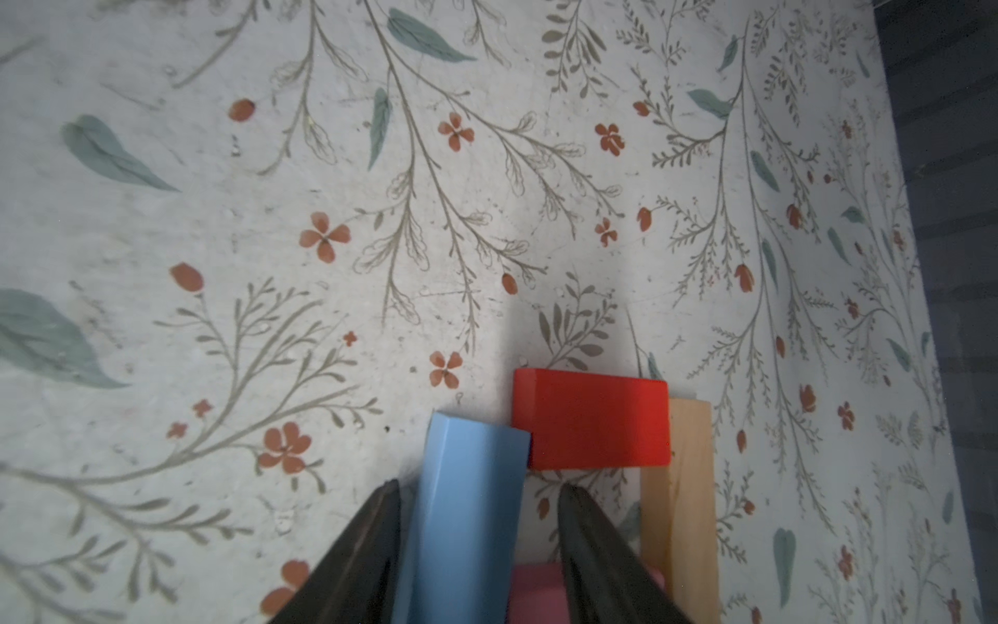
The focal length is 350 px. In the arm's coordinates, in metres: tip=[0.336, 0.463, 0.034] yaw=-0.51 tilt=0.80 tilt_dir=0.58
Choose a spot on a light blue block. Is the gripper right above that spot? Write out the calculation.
Light blue block: at (469, 485)
Spot straight below the gripper: (481, 502)
Gap right in the image ≈ -0.003 m
Gap up in the image ≈ 0.004 m
Image right, in the arm's axes = (cos(yaw), sin(yaw)) = (cos(-0.51), sin(-0.51)) = (0.873, -0.488)
Image up, in the arm's axes = (-sin(yaw), cos(yaw)) = (0.488, 0.873)
Move = gap right · image right + gap up · image up = -0.003 · (0.873, -0.488) + 0.004 · (0.488, 0.873) = (-0.001, 0.005) m
Target = tip + move = (0.336, 0.463) + (-0.001, 0.005) = (0.335, 0.468) m
Distance to move = √((-0.001)² + 0.005²) = 0.005 m
Lined up (within 0.02 m)? 0.005 < 0.02, so yes
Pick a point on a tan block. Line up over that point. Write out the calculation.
Tan block: at (686, 485)
Spot straight below the gripper: (481, 502)
Gap right in the image ≈ 0.084 m
Gap up in the image ≈ -0.003 m
Image right, in the arm's axes = (cos(yaw), sin(yaw)) = (cos(-0.51), sin(-0.51)) = (0.873, -0.488)
Image up, in the arm's axes = (-sin(yaw), cos(yaw)) = (0.488, 0.873)
Move = gap right · image right + gap up · image up = 0.084 · (0.873, -0.488) + (-0.003) · (0.488, 0.873) = (0.072, -0.044) m
Target = tip + move = (0.336, 0.463) + (0.072, -0.044) = (0.408, 0.419) m
Distance to move = √(0.072² + (-0.044)²) = 0.084 m
Already lined up (within 0.02 m)? 0.084 ≥ 0.02, so no
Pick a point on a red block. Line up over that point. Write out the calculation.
Red block: at (591, 424)
Spot straight below the gripper: (481, 502)
Gap right in the image ≈ 0.040 m
Gap up in the image ≈ 0.018 m
Image right, in the arm's axes = (cos(yaw), sin(yaw)) = (cos(-0.51), sin(-0.51)) = (0.873, -0.488)
Image up, in the arm's axes = (-sin(yaw), cos(yaw)) = (0.488, 0.873)
Move = gap right · image right + gap up · image up = 0.040 · (0.873, -0.488) + 0.018 · (0.488, 0.873) = (0.044, -0.004) m
Target = tip + move = (0.336, 0.463) + (0.044, -0.004) = (0.380, 0.459) m
Distance to move = √(0.044² + (-0.004)²) = 0.044 m
Already lined up (within 0.02 m)? 0.044 ≥ 0.02, so no
